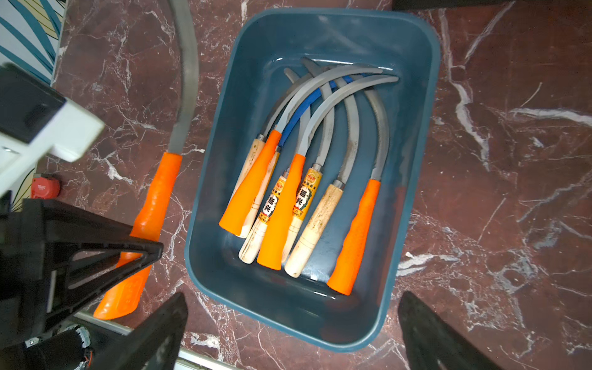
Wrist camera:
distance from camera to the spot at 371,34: 27.0 cm
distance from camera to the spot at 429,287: 27.6 cm
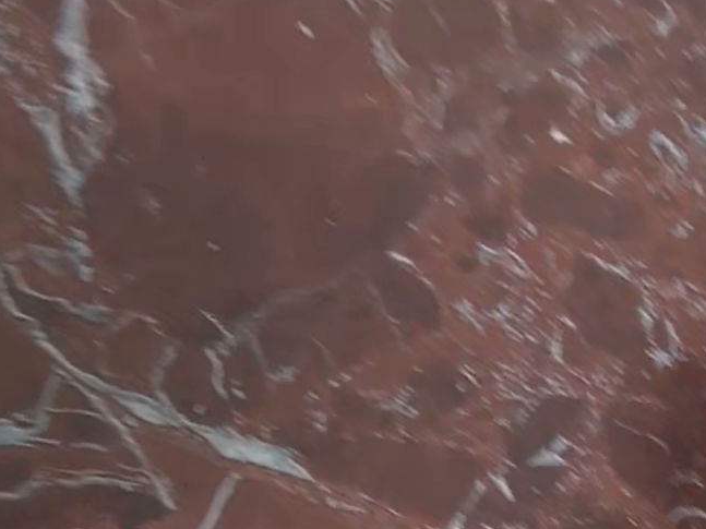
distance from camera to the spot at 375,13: 28.0 cm
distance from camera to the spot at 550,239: 27.8 cm
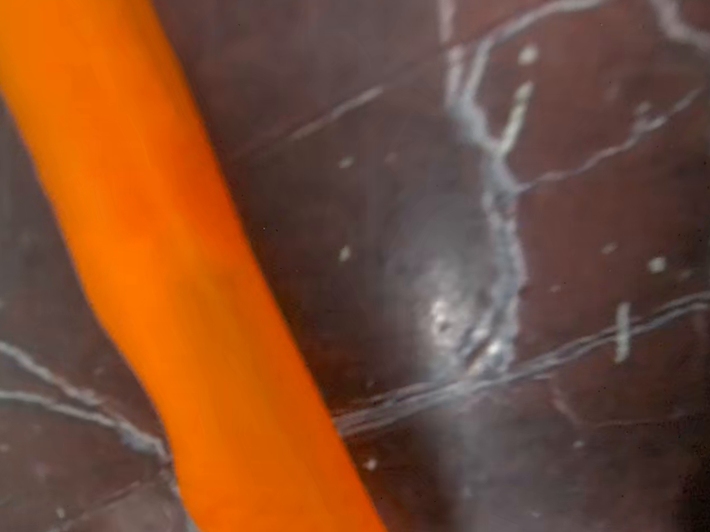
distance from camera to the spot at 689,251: 8.3 cm
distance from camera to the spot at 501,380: 8.5 cm
